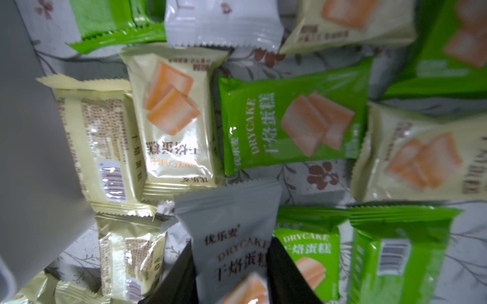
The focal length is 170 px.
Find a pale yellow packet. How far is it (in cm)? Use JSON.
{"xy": [95, 105], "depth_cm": 9.1}
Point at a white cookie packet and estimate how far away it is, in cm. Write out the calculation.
Location: (234, 23)
Opposite edges: (165, 26), (283, 26)
Size in the image = 283 - 165 = 118 px
Actual size ≈ 5.3 cm
Depth = focal length × actual size / size in the image = 170 × 5.3 / 118 = 7.6 cm
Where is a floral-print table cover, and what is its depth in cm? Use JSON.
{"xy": [315, 182], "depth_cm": 11.0}
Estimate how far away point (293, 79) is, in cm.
8.1
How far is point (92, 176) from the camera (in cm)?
10.5
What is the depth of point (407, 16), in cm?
6.5
